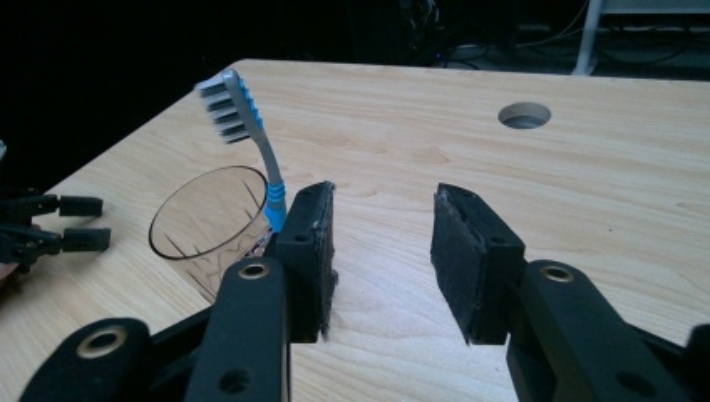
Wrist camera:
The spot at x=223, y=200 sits 26.1 cm from the camera.
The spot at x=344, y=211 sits 33.6 cm from the camera.
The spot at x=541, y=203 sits 28.7 cm from the camera.
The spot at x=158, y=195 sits 43.5 cm from the camera.
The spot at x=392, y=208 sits 32.3 cm from the camera.
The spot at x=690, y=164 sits 28.0 cm from the camera.
